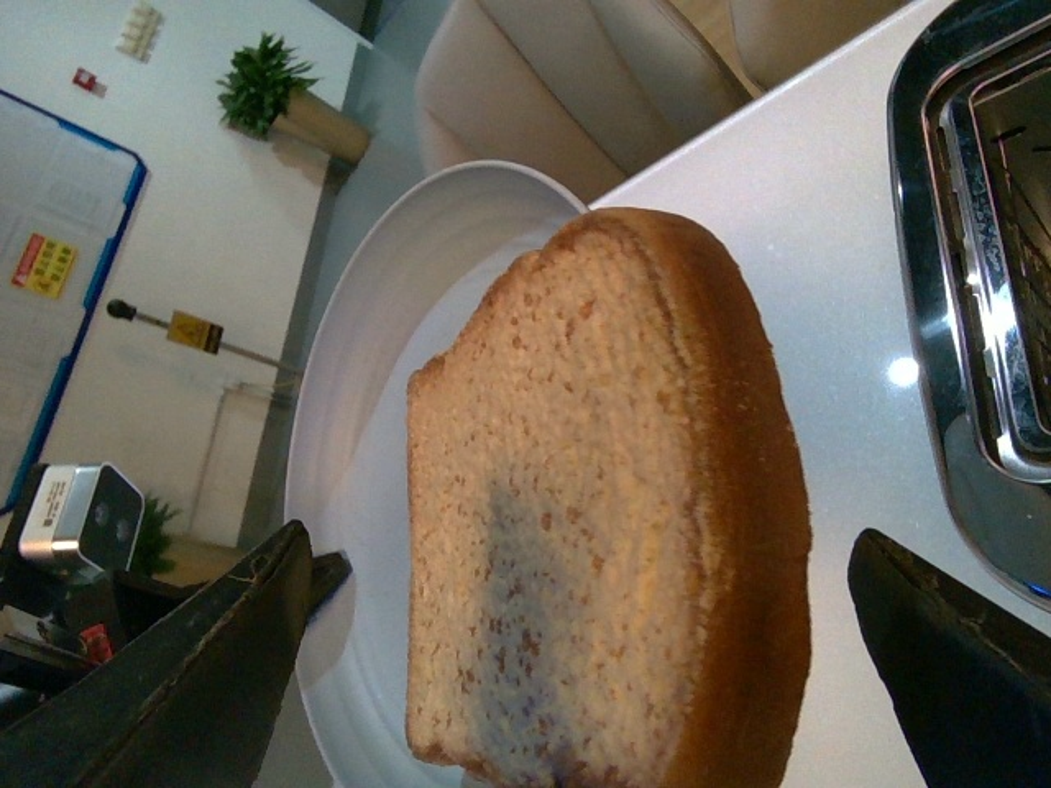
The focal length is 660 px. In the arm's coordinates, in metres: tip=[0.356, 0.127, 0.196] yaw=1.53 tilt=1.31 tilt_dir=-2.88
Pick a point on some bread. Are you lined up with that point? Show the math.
Bread: at (592, 527)
Going straight down, the gripper lands at: (590, 553)
Gap right in the picture ≈ 0.001 m
Gap up in the picture ≈ 0.004 m
Picture right, in the arm's axes = (cos(yaw), sin(yaw)) = (cos(1.53), sin(1.53)) = (0.041, 0.999)
Picture up, in the arm's axes = (-sin(yaw), cos(yaw)) = (-0.999, 0.041)
Move = gap right · picture right + gap up · picture up = 0.001 · (0.041, 0.999) + 0.004 · (-0.999, 0.041) = (-0.004, 0.001) m
Target = tip + move = (0.356, 0.127) + (-0.004, 0.001) = (0.352, 0.128) m
Distance to move = √((-0.004)² + 0.001²) = 0.004 m
Lined up (within 0.02 m)? 0.004 < 0.02, so yes
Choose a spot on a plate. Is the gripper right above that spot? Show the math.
Plate: at (363, 427)
Going straight down, the gripper lands at: (590, 553)
Gap right in the picture ≈ -0.156 m
Gap up in the picture ≈ 0.119 m
Picture right, in the arm's axes = (cos(yaw), sin(yaw)) = (cos(1.53), sin(1.53)) = (0.041, 0.999)
Picture up, in the arm's axes = (-sin(yaw), cos(yaw)) = (-0.999, 0.041)
Move = gap right · picture right + gap up · picture up = -0.156 · (0.041, 0.999) + 0.119 · (-0.999, 0.041) = (-0.125, -0.151) m
Target = tip + move = (0.356, 0.127) + (-0.125, -0.151) = (0.231, -0.024) m
Distance to move = √((-0.125)² + (-0.151)²) = 0.196 m
Lined up (within 0.02 m)? 0.196 ≥ 0.02, so no
